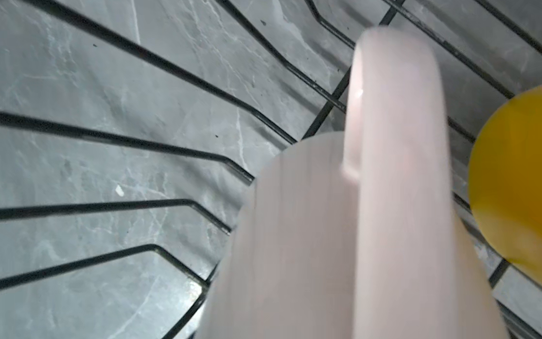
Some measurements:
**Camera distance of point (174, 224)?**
From where the picture was taken, point (174, 224) is about 19.6cm away.

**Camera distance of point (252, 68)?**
From where the picture was taken, point (252, 68) is about 18.1cm away.

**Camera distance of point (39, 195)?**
From where the picture was taken, point (39, 195) is about 21.1cm away.

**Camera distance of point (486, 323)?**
From where the picture was taken, point (486, 323) is about 5.8cm away.

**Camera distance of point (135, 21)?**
From where the picture was taken, point (135, 21) is about 19.3cm away.

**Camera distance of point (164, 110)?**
From where the picture was taken, point (164, 110) is about 19.3cm away.

